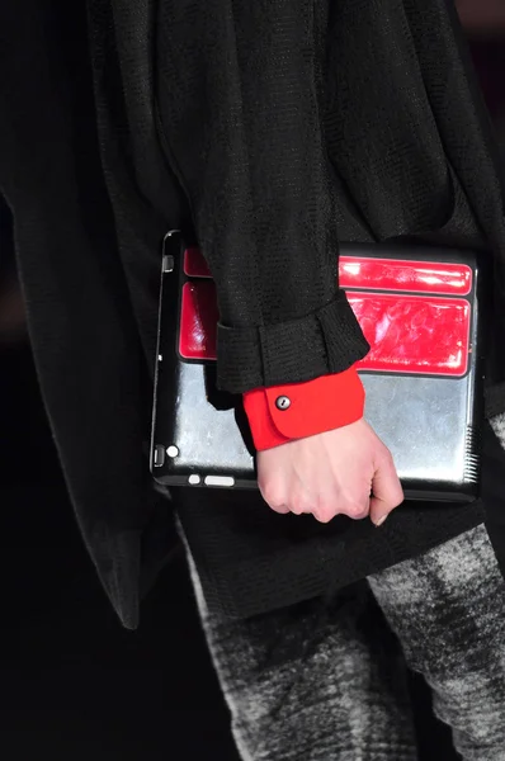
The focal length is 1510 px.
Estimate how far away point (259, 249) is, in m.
1.06
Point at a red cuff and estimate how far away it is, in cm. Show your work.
Position in the image: (303, 409)
Opposite edges: (249, 422), (363, 392)
Span in the image = √((363 - 249)² + (422 - 392)²) = 118 px
Physical span ≈ 8.4 cm
Depth = focal length · physical span / span in the image = 1510 · 8.4 / 118 = 107.5 cm
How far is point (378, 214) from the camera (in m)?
1.14
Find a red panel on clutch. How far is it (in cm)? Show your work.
Position in the image: (380, 321)
Opposite edges: (182, 318), (468, 336)
Span in the image = √((468 - 182)² + (336 - 318)²) = 287 px
Physical span ≈ 21.8 cm
Depth = focal length · physical span / span in the image = 1510 · 21.8 / 287 = 114.7 cm
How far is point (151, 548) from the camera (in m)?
1.35
